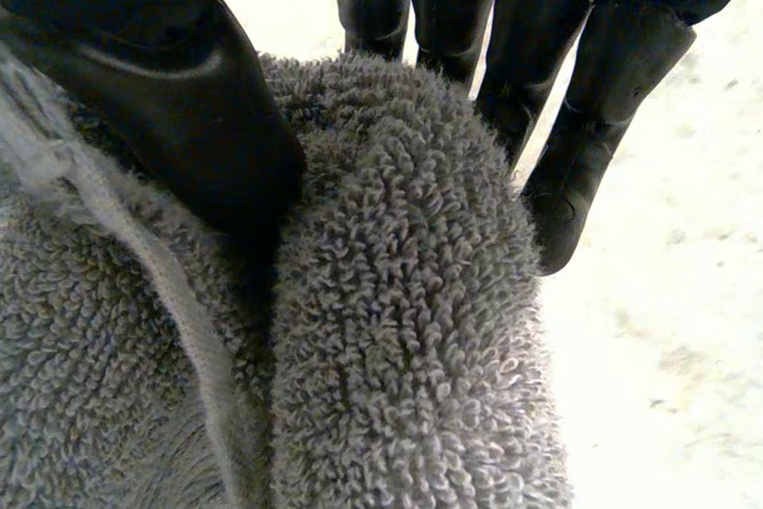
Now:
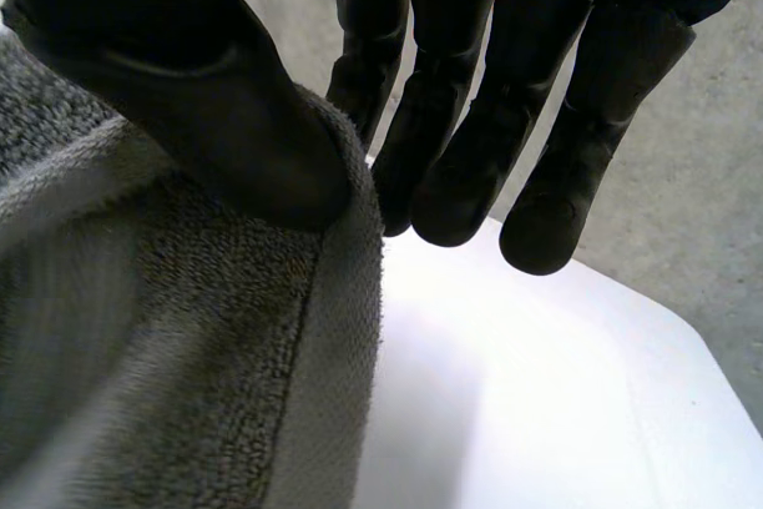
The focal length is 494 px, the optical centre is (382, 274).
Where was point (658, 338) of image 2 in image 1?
out of view
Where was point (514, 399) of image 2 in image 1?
out of view
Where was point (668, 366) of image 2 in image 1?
out of view
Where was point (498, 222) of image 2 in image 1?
[580, 459]
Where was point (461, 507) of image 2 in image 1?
out of view
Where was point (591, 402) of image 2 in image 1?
out of view
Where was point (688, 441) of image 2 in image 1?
out of view
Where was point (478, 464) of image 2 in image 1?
out of view
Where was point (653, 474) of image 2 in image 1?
out of view
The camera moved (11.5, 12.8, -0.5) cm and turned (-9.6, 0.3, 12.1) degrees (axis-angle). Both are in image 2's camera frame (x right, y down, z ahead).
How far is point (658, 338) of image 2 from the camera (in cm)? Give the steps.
Same point in image 1: out of view, so can't triangulate
Depth by eye ≈ 47.6 cm
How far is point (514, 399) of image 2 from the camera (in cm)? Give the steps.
Same point in image 1: out of view, so can't triangulate
Depth by eye ≈ 28.5 cm
